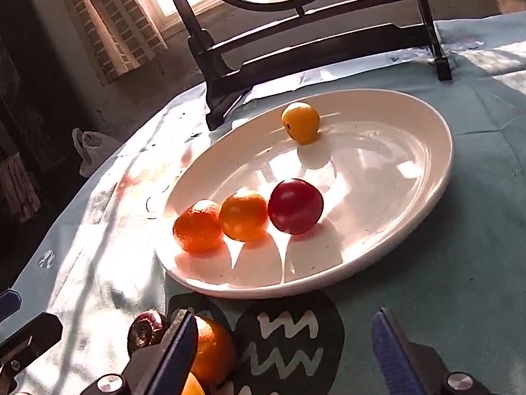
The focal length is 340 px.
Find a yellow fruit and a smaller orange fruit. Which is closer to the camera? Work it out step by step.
Yellow fruit: at (298, 118), depth ≈ 32.3 cm
Smaller orange fruit: at (197, 226), depth ≈ 25.0 cm
Compare the depths: 25.0 < 32.3
Closer to the camera: smaller orange fruit
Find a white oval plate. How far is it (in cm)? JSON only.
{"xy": [379, 161], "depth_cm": 27.5}
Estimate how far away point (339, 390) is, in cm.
16.1
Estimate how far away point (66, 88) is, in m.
1.330
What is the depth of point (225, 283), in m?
0.232
